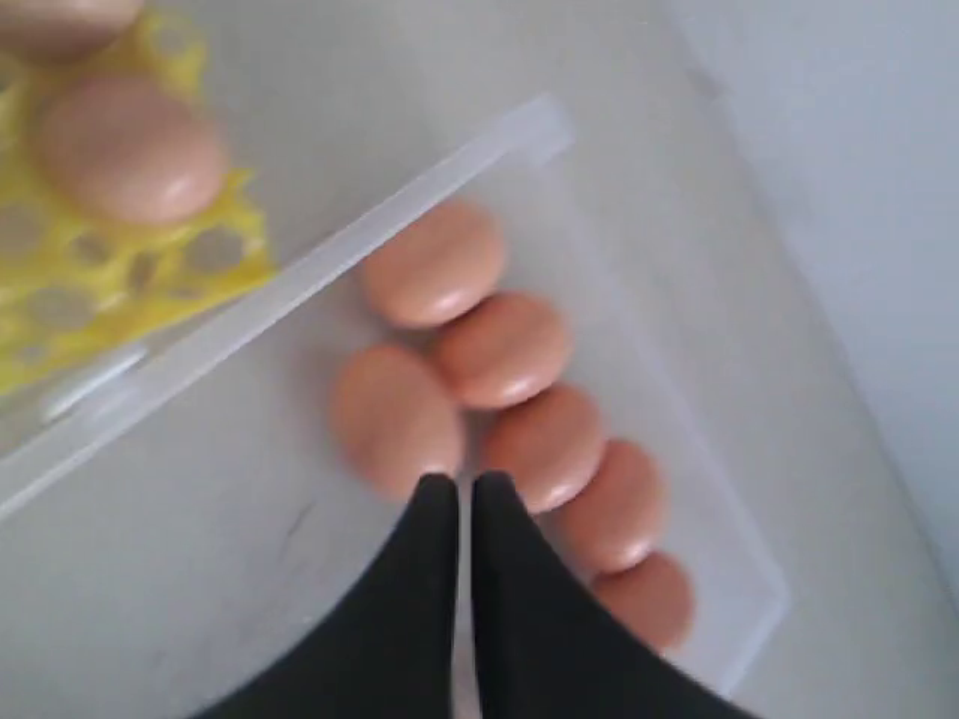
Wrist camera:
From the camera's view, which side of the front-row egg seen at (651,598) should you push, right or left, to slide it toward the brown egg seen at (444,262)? Right
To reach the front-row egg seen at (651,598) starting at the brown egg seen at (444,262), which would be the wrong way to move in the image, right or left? Left
